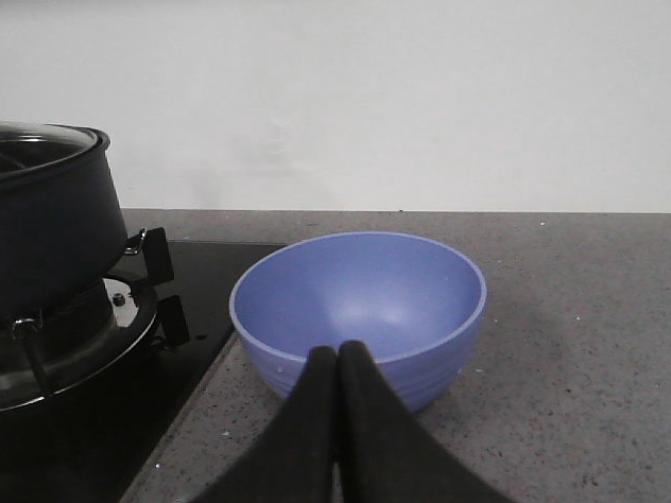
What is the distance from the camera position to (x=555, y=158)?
0.55 meters

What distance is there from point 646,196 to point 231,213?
1.518 ft

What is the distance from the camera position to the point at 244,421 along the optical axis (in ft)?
1.04

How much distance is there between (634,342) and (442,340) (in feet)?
0.60

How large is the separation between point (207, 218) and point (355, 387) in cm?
55.8

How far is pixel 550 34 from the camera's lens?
50.0 centimetres

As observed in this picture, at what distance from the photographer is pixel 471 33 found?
1.678 feet

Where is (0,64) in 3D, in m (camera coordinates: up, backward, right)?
(0.221, -0.615, -0.394)

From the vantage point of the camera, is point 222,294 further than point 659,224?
No

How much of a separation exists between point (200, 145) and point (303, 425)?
0.58m

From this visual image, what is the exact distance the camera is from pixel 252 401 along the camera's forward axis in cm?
33.2

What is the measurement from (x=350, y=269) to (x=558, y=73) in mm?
316

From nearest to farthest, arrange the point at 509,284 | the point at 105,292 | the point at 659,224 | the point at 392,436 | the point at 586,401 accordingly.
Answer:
the point at 392,436
the point at 586,401
the point at 105,292
the point at 509,284
the point at 659,224

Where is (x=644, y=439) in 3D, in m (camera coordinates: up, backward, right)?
(-0.100, -0.280, 0.165)

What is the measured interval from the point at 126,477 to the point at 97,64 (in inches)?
18.98

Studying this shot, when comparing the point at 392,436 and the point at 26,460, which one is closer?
the point at 392,436

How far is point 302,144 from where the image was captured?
1.955 feet

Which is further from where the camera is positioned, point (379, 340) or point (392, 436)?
point (379, 340)

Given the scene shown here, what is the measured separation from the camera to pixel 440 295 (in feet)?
1.13

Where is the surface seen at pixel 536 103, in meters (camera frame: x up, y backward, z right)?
(0.152, -0.532, 0.206)

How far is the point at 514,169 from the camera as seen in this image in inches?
22.33

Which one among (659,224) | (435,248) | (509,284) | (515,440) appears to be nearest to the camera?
(515,440)

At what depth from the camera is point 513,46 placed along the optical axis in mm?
511
